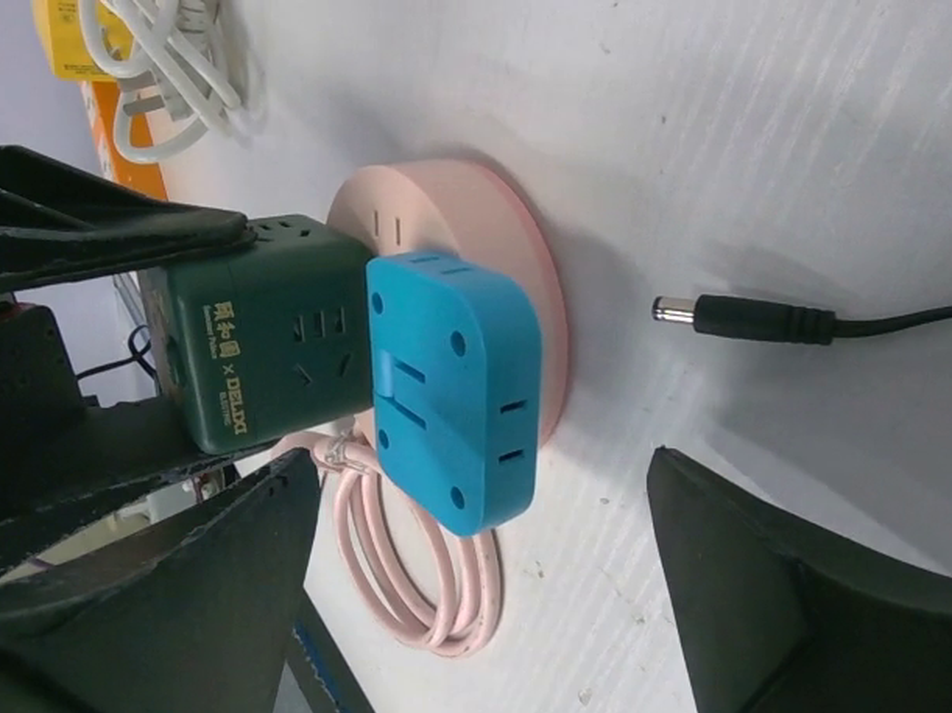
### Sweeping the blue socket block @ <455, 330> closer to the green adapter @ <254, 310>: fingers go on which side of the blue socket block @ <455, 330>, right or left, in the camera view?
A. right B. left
A.

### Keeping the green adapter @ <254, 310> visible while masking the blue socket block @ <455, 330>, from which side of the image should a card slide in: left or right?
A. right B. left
A.

